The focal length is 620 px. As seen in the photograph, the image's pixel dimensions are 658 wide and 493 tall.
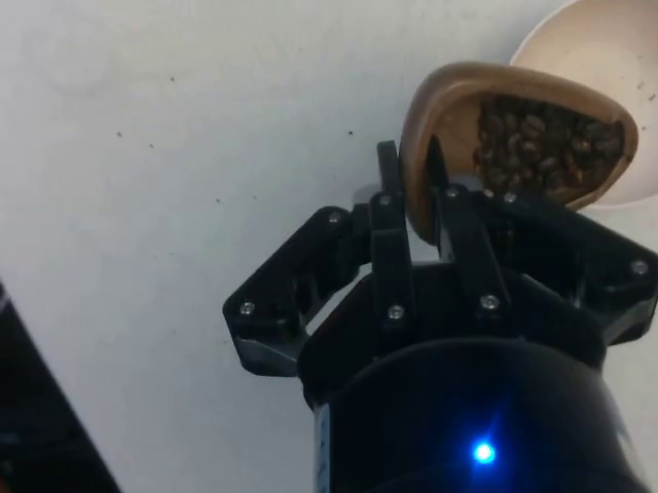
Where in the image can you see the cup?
[514,139]

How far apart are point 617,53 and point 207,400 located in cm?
41.5

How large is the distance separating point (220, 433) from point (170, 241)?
195 millimetres

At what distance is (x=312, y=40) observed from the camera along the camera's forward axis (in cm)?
39.7

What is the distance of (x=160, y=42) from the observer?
1.363 feet

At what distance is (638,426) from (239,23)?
0.410 metres

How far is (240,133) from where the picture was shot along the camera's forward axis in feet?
1.424

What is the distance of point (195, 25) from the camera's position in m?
0.406

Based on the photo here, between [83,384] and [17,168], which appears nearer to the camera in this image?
[17,168]

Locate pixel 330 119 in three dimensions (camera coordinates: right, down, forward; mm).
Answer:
(0, -92, 418)

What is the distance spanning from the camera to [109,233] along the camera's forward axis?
0.494 metres

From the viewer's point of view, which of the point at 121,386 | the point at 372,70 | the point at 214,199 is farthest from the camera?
the point at 121,386

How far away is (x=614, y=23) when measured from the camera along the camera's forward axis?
1.142 feet

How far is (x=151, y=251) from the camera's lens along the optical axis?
49.4 cm

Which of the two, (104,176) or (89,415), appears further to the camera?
(89,415)

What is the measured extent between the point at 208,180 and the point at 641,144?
285 millimetres

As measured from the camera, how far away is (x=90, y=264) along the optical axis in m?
0.512

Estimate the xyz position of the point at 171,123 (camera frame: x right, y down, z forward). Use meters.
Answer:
(-0.112, -0.094, 0.441)
